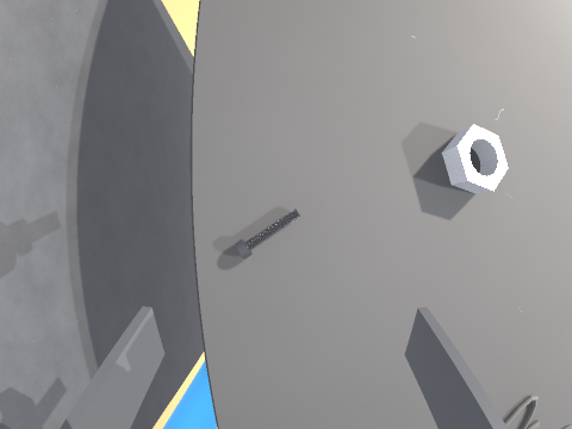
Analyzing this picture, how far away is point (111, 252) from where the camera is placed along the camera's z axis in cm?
46.7

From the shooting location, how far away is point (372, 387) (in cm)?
16.8

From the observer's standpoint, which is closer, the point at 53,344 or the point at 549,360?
the point at 549,360

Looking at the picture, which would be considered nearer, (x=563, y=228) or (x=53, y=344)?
(x=563, y=228)

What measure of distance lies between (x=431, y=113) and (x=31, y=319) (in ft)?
1.546

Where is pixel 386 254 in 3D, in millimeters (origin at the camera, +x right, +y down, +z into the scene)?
(62, 25, 171)

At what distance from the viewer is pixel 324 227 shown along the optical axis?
0.172 meters

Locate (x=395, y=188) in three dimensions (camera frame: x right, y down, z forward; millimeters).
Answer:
(68, -16, 172)

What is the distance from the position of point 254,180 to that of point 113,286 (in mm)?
444

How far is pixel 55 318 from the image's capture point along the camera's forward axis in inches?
11.63

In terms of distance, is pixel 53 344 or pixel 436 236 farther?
pixel 53 344

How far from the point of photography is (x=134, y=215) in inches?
22.24

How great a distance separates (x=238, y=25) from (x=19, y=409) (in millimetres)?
462

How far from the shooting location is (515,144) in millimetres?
173

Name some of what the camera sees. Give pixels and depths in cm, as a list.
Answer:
- bolt [266, 234]: 16.5 cm
- nut [486, 157]: 16.4 cm

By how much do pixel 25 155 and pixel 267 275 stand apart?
1.149 feet

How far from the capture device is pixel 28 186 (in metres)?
0.267

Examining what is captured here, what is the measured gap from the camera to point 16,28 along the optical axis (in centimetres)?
19.7
